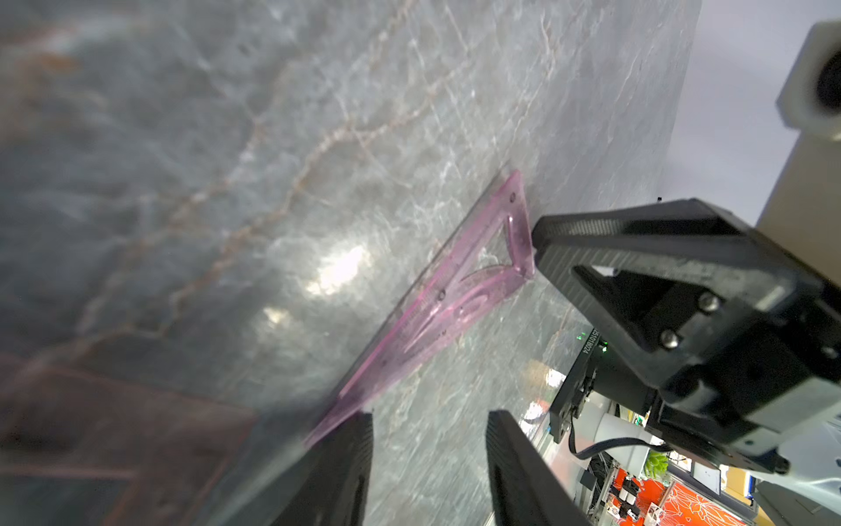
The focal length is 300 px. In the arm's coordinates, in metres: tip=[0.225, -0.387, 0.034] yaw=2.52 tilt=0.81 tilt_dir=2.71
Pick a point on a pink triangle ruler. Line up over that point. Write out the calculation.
Pink triangle ruler: pixel (460, 296)
Going straight down, the gripper lands at: (391, 399)
Gap right in the image ≈ 0.037 m
Gap up in the image ≈ 0.026 m
Image right, in the arm's axes = (cos(yaw), sin(yaw)) = (cos(2.52), sin(2.52)) = (-0.813, 0.582)
Image up, in the arm's axes = (-sin(yaw), cos(yaw)) = (-0.582, -0.813)
Move = gap right × image right + gap up × image up = 0.037 × (-0.813, 0.582) + 0.026 × (-0.582, -0.813) = (-0.045, 0.000) m
Target = tip + move = (0.225, -0.387) + (-0.045, 0.000) = (0.180, -0.387) m
Length of the move = √((-0.045)² + 0.000²) = 0.045 m
Lined up to begin with (within 0.02 m)? 0.045 ≥ 0.02, so no
